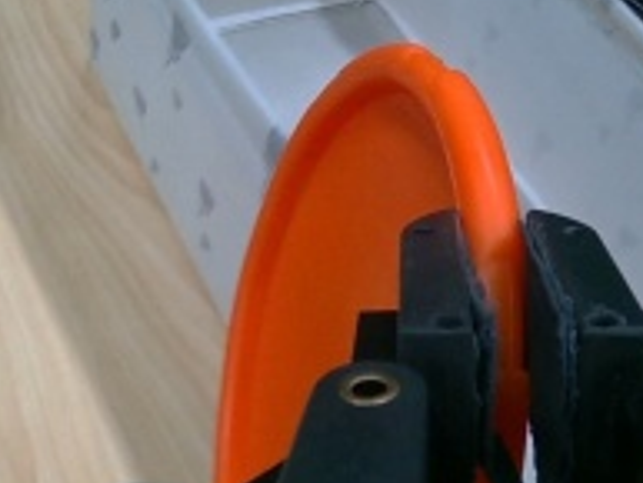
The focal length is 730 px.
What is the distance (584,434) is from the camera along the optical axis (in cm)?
7.6

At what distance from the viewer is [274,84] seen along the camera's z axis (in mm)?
594

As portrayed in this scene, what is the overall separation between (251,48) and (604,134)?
29.5 centimetres

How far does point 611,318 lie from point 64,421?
1.329ft

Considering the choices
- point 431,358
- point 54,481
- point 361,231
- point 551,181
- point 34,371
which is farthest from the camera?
point 551,181

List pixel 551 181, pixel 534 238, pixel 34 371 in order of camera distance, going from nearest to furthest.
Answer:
pixel 534 238, pixel 34 371, pixel 551 181

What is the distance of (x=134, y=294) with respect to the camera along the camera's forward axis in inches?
18.91

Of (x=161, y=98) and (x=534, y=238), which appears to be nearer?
(x=534, y=238)

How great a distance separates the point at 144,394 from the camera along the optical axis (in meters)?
0.45

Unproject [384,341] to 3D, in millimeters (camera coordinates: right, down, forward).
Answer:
(8, 12, 90)

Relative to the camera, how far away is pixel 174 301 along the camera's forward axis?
1.581ft

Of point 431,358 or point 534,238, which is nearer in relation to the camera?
point 431,358

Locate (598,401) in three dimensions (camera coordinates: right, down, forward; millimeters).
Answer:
(30, 17, 75)

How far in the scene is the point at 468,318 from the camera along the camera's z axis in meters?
0.08

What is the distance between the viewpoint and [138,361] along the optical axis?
45.7 centimetres

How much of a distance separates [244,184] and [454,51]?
322 mm

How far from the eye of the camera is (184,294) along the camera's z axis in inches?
19.13

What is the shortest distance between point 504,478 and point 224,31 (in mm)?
571

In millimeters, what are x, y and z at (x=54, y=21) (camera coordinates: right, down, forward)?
(-202, -170, 591)

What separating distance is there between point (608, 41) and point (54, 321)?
15.68 inches

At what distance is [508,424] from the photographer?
0.09 meters

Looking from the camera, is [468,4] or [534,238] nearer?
[534,238]

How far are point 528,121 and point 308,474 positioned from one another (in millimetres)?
544
